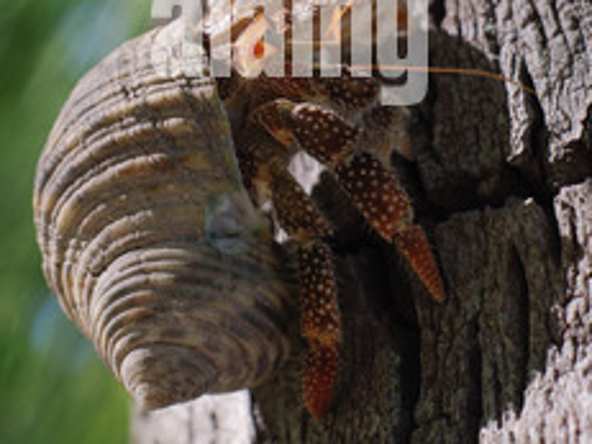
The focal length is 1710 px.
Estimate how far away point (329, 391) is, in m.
0.200
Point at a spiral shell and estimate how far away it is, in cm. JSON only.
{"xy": [160, 234], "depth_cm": 19.7}
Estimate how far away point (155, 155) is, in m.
0.199
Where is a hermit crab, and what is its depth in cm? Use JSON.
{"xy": [219, 186], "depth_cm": 20.0}
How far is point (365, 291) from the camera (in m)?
0.207
